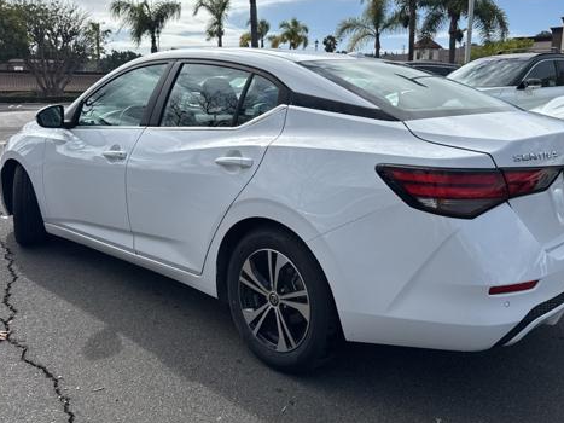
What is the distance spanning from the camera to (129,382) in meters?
2.93

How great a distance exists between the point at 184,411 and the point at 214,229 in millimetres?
884

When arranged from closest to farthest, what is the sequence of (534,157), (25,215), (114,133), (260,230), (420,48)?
(534,157)
(260,230)
(114,133)
(25,215)
(420,48)

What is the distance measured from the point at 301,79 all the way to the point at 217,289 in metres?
1.18

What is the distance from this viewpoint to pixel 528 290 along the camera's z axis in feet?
7.65

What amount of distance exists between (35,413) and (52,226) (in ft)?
6.77

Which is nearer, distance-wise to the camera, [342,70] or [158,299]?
[342,70]

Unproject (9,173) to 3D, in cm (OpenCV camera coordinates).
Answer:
(-221, -31, 500)

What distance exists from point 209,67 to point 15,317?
1.87m

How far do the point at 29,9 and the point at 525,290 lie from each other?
141 ft

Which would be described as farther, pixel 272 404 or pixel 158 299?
pixel 158 299

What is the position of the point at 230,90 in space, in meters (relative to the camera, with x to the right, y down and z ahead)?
(-0.28, -0.66, 3.24)

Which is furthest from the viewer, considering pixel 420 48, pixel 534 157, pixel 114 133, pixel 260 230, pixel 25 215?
pixel 420 48

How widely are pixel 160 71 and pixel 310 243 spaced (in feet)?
5.68

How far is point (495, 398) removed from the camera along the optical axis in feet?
8.99

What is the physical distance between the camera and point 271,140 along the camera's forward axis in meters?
2.86

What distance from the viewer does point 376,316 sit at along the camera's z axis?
250 cm

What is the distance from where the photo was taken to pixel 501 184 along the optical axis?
2309 mm

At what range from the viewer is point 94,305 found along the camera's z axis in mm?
3823

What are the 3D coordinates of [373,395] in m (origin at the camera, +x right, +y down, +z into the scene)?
(0.42, 0.85, 2.78)

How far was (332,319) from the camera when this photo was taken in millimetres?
2712

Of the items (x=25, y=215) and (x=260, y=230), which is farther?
(x=25, y=215)

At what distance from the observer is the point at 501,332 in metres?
2.33
